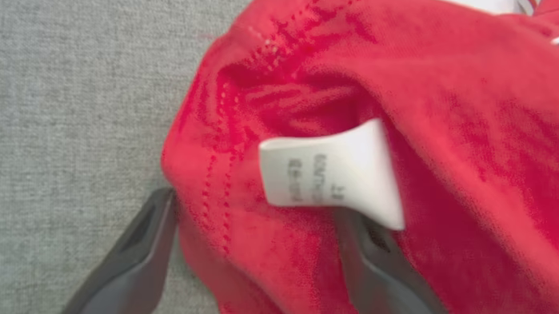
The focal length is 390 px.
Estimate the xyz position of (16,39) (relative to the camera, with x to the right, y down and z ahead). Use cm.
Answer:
(-8.2, -3.7, 11.7)

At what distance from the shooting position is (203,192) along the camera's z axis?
0.097 m

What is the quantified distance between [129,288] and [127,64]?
0.083 meters

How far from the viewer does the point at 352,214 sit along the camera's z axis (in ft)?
0.310

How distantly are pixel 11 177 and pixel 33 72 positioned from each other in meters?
0.035

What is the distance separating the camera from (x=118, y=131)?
11.7 centimetres

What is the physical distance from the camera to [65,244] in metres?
0.098

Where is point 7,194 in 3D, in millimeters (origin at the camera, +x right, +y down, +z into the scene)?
(-73, 10, 97)

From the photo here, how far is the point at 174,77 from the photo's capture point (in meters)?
0.133

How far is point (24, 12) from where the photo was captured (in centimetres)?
12.2

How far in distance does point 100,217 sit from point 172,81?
53 mm

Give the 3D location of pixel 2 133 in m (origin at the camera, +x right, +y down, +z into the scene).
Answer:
(-0.078, -0.007, 0.103)

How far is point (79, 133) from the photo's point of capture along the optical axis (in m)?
0.112

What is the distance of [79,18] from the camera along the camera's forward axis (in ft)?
0.424

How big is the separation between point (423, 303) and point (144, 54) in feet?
0.371

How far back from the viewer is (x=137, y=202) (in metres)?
0.110
